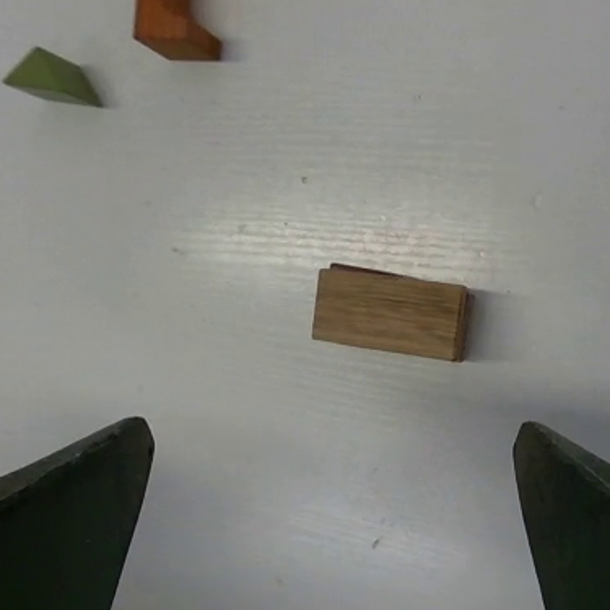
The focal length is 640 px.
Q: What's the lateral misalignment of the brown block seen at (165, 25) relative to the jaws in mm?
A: Left: 82 mm
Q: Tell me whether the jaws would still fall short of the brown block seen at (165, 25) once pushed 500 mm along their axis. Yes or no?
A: No
